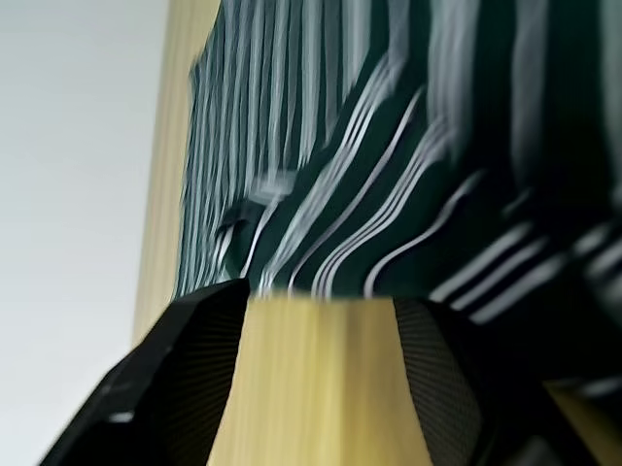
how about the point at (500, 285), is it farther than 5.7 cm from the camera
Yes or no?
yes

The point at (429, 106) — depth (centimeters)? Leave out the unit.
10.3

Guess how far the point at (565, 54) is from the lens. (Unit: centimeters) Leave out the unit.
7.5

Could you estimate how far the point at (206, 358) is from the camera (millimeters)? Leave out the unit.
71

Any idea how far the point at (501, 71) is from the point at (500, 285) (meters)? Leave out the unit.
0.063

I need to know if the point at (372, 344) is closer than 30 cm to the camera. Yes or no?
yes

